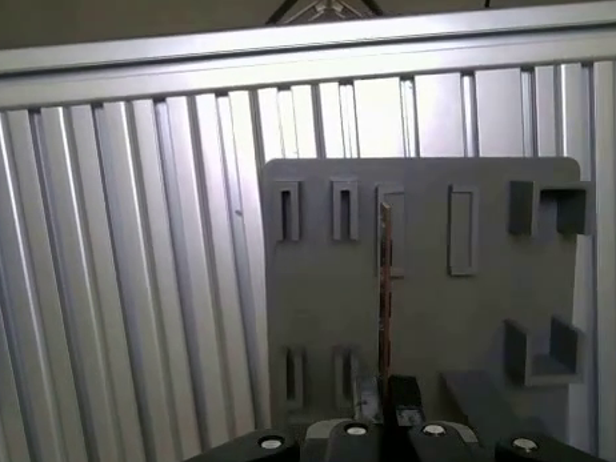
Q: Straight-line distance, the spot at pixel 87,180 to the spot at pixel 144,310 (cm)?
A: approximately 9.3 cm
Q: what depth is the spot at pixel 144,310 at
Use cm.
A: approximately 35.8 cm
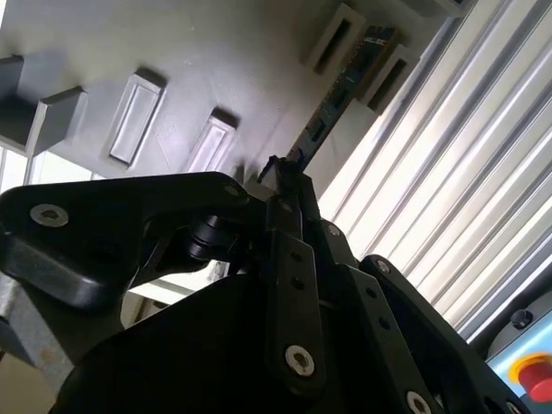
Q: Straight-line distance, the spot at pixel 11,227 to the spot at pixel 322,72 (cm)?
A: approximately 17.9 cm
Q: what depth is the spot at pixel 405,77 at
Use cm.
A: approximately 19.1 cm
